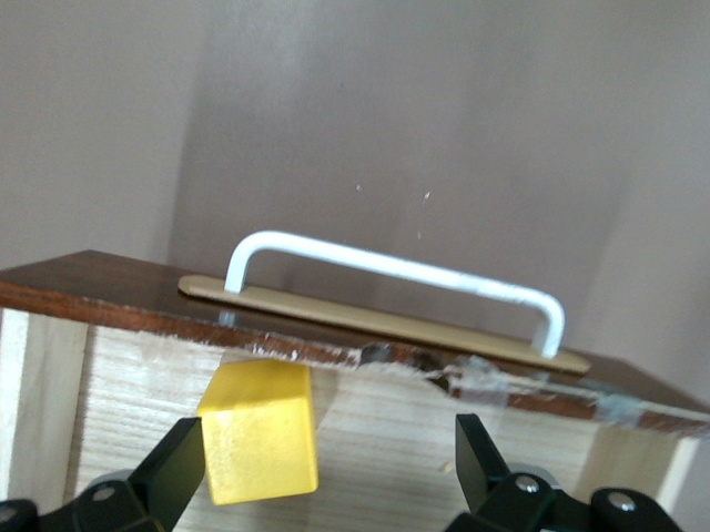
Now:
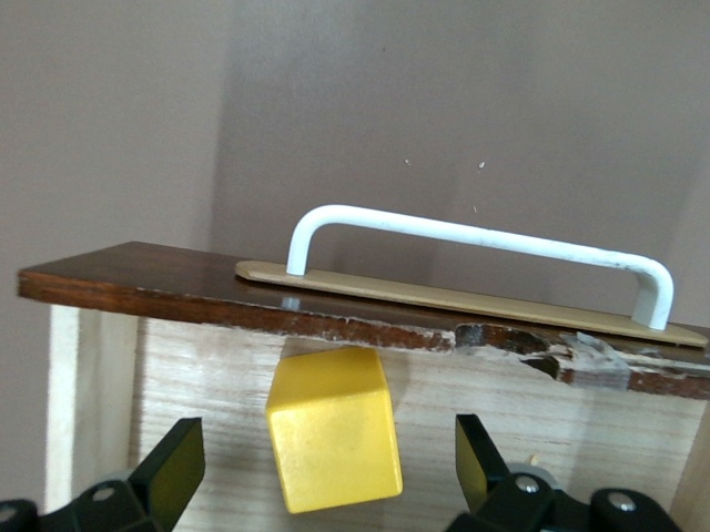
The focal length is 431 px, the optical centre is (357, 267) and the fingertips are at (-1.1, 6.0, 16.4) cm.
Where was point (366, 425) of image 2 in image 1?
[285, 428]
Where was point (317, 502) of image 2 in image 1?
[239, 496]
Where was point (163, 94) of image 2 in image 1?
[132, 109]
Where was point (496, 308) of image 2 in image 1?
[409, 331]
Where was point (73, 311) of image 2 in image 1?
[24, 315]
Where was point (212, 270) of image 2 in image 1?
[157, 283]
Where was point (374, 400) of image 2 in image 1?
[294, 406]
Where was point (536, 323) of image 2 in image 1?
[438, 345]
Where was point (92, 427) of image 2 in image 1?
[35, 420]
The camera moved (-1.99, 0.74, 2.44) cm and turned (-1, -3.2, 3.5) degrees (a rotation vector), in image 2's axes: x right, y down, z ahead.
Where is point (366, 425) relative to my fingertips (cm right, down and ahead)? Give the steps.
In image 1: (285, 428)
Lens distortion: small
Without the rotation = (285, 428) rotated by (1, 3.2, -3.5) degrees = (319, 422)
Shift in x = 319 - 366 = -47 px
Pixels from centre = 319 - 357 = -38 px
Depth = (focal length · move right - pixels from centre · move ahead) / shift = (431 · (-1.99) - (-38) · 2.44) / (-47) = (-857.69 - (-92.72)) / (-47) = -764.97 / (-47) = 16.3 cm
Right of the camera = (x - centre x) · depth / focal length = (366 - 357) · 16.3 / 431 = 0.3 cm
Down from the camera = (y - centre y) · depth / focal length = (425 - 267) · 16.3 / 431 = 6.0 cm
Offset = (right, down, depth) - fingertips = (0.3, 6.0, 16.3) - (-1.1, 6.0, 16.4) = (1.4, 0.0, -0.1) cm
If I closed now, would that point be between the fingertips? yes
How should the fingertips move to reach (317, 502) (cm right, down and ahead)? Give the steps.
In image 1: (239, 496)
Lens distortion: small
Without the rotation = (239, 496) rotated by (1, 3.2, -3.5) degrees = (279, 490)
Shift in x = 279 - 317 = -38 px
Pixels from centre = 279 - 357 = -78 px
Depth = (focal length · move right - pixels from centre · move ahead) / shift = (431 · (-1.99) - (-78) · 2.44) / (-38) = (-857.69 - (-190.32)) / (-38) = -667.37 / (-38) = 17.6 cm
Right of the camera = (x - centre x) · depth / focal length = (317 - 357) · 17.6 / 431 = -1.6 cm
Down from the camera = (y - centre y) · depth / focal length = (502 - 267) · 17.6 / 431 = 9.6 cm
Offset = (right, down, depth) - fingertips = (-1.6, 9.6, 17.6) - (-1.1, 6.0, 16.4) = (-0.5, 3.6, 1.2) cm
If I closed now, would that point be between the fingertips? no
